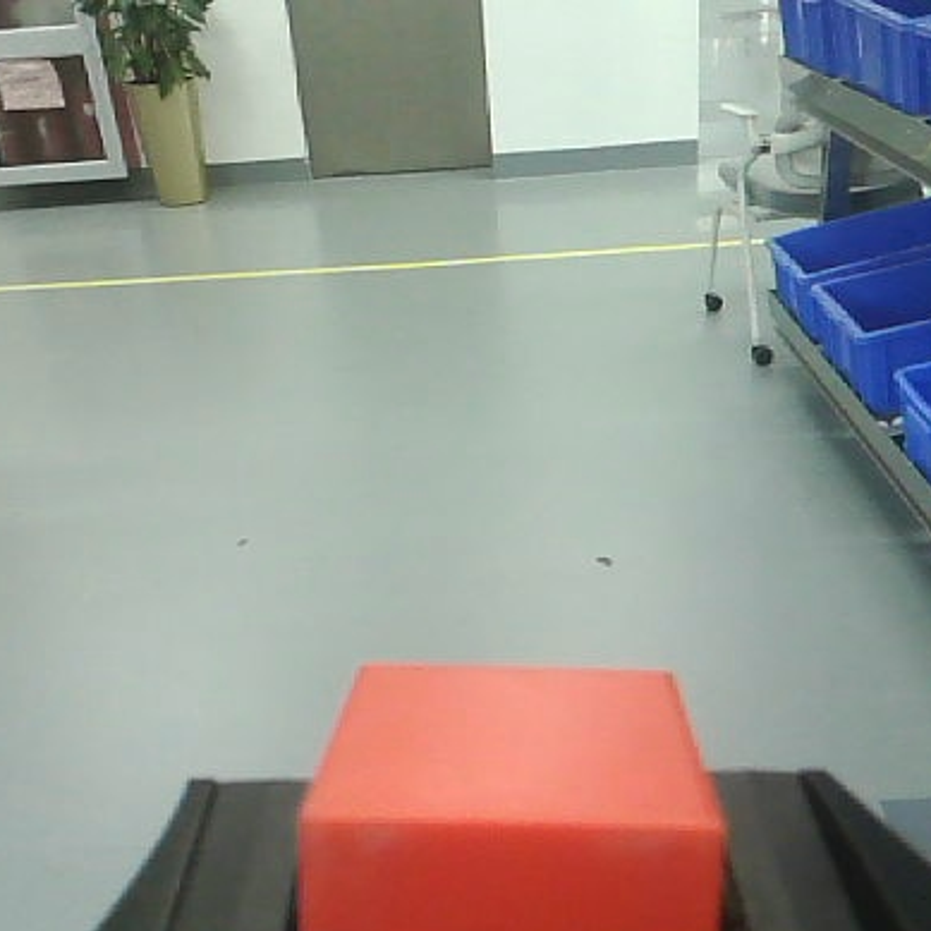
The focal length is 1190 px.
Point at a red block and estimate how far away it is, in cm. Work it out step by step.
Pixel: (513, 848)
Edges: (300, 907), (719, 907)
Span in the image = 719 - 300 = 419 px
Actual span ~ 3.3 cm
Depth = focal length * actual span / span in the image = 1190 * 3.3 / 419 = 9.4 cm
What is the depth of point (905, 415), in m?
1.910
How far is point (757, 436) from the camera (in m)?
2.574
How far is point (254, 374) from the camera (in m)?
3.170
